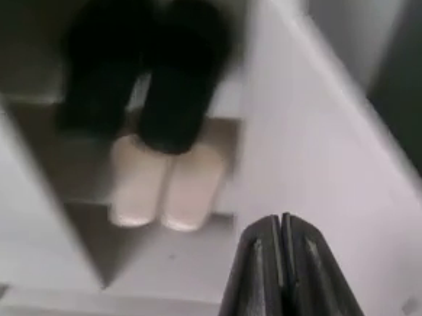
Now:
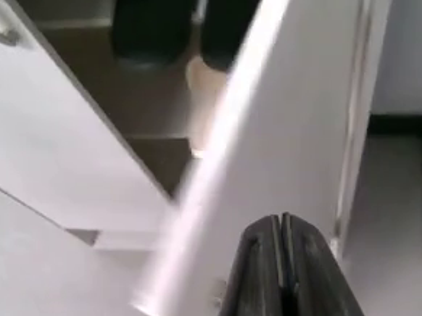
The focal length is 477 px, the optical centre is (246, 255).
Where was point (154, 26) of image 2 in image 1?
[93, 110]
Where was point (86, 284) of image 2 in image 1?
out of view
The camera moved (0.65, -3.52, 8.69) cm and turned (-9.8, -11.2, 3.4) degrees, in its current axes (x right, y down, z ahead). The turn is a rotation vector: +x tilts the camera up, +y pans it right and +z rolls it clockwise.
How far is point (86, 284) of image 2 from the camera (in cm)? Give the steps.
In image 1: out of view, so can't triangulate
Estimated depth ≈ 107.6 cm
